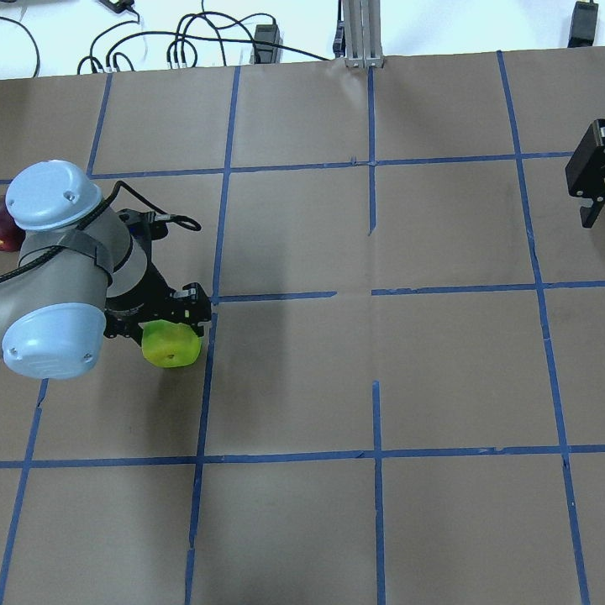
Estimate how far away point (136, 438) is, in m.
0.809
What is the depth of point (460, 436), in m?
0.792
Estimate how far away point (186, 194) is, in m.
0.981
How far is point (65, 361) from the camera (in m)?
0.503
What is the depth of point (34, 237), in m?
0.527
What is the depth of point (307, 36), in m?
1.219
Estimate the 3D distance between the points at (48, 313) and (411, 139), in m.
0.676
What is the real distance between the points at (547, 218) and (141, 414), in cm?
67.4
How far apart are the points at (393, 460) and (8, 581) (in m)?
0.514
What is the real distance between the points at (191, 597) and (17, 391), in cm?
39.7
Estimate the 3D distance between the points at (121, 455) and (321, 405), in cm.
28.1
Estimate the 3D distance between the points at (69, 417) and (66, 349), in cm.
39.6
